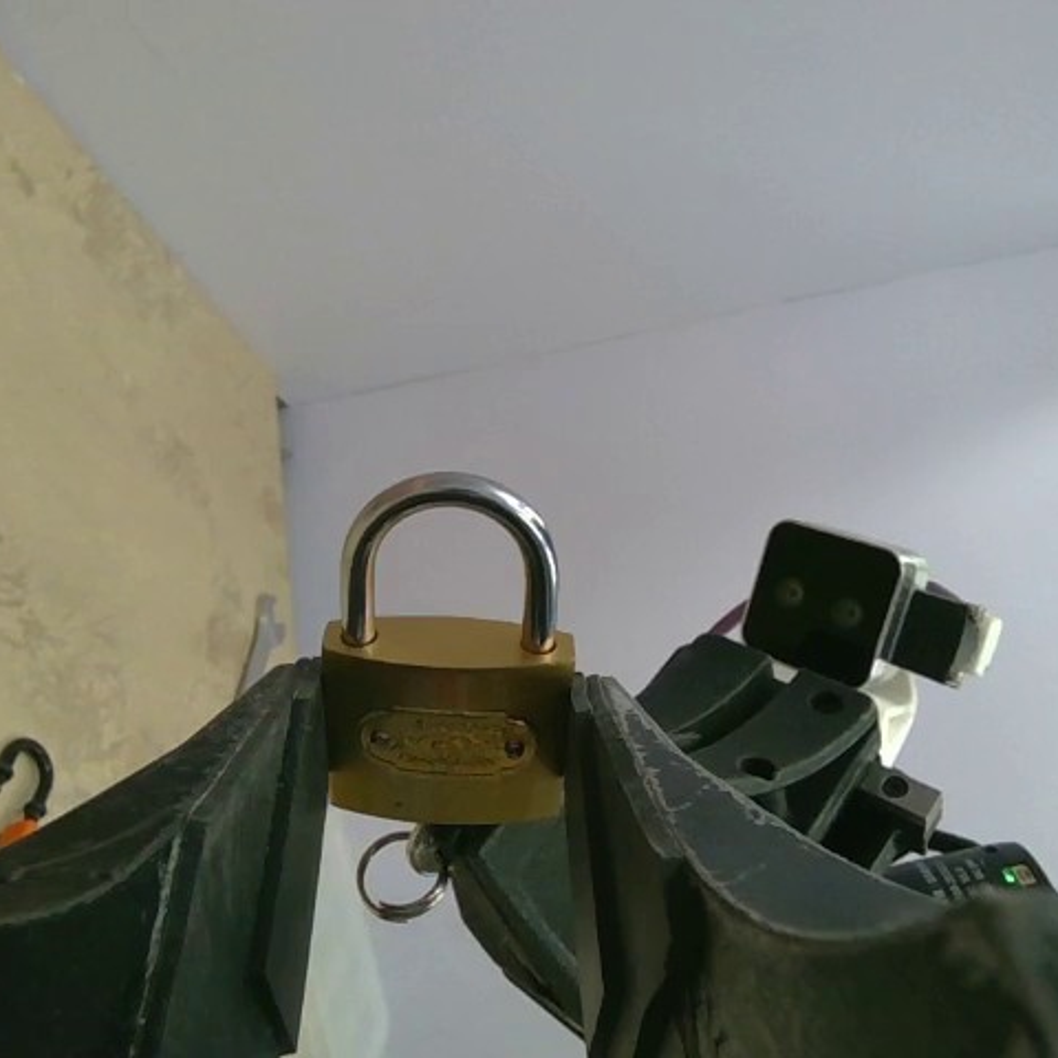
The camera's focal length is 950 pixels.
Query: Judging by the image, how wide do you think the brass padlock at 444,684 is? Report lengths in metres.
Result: 0.036 m
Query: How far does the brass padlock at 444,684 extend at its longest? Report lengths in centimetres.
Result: 5.1 cm
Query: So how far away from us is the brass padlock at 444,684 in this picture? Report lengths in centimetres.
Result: 13.1 cm
